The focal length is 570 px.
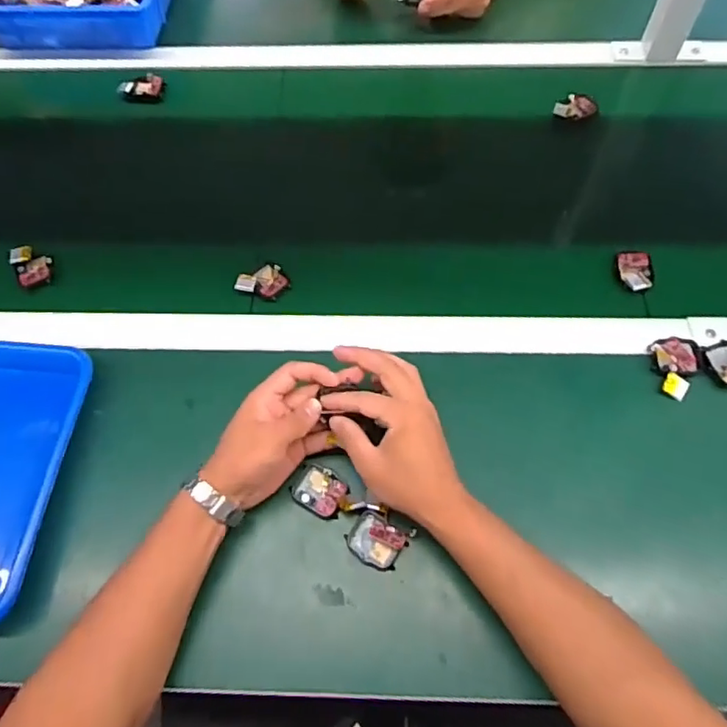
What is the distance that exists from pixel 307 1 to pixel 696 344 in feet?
2.407

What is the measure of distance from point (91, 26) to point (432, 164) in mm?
505

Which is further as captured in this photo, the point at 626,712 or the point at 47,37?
the point at 47,37

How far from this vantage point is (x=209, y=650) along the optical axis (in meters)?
0.441

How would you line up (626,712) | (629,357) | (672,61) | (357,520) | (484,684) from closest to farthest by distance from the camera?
(626,712), (484,684), (357,520), (629,357), (672,61)

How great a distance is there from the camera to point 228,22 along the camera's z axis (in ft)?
2.821

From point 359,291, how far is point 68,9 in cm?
57.7

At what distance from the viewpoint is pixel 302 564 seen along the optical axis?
0.476 metres

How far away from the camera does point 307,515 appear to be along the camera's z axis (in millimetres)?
491

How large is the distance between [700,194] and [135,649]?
2.829 ft

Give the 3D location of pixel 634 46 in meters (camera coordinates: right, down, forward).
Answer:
(0.352, -0.412, 0.745)

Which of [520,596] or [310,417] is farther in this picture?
[310,417]

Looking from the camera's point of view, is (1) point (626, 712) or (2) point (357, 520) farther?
(2) point (357, 520)

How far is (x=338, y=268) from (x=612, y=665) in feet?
1.417

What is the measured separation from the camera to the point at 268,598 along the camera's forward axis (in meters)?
0.464

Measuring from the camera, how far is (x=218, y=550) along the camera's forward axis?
0.469 metres

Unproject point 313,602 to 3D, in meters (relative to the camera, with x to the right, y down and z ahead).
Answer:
(-0.041, 0.194, 0.466)

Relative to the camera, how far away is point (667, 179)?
2.698 feet

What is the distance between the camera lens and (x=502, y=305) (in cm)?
62.0

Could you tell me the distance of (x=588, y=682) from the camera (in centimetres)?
37.2

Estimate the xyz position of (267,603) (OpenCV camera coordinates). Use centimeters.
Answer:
(-7.7, 19.3, 46.3)

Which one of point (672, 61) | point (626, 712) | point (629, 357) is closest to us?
point (626, 712)

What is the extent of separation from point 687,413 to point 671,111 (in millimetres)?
483
